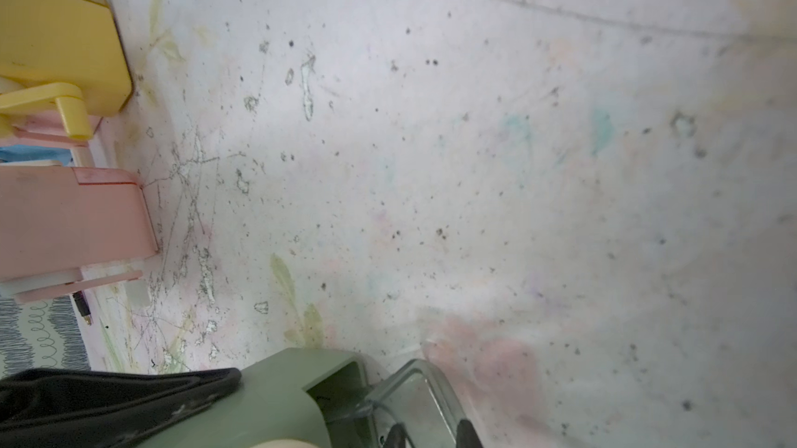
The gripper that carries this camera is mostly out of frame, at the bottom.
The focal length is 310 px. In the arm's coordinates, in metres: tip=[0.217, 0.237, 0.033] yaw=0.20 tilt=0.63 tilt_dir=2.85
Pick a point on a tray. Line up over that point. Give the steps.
Tray: pixel (418, 391)
Spot straight below the gripper: (460, 402)
Error right in the picture: about -0.016 m
Error up in the picture: about 0.000 m
Picture right, in the arm's axes = (cos(yaw), sin(yaw)) = (cos(0.20), sin(0.20)) = (0.980, 0.199)
Picture up, in the arm's axes = (-sin(yaw), cos(yaw)) = (-0.199, 0.980)
Move = error right * picture right + error up * picture up = -0.016 * (0.980, 0.199) + 0.000 * (-0.199, 0.980) = (-0.016, -0.003) m
Goal = tip + move = (0.217, 0.237) + (-0.016, -0.003) = (0.201, 0.234) m
Length of the move = sqrt((-0.016)^2 + (-0.003)^2) = 0.016 m
Lined up before the move (within 0.02 m)? 0.016 < 0.02, so yes
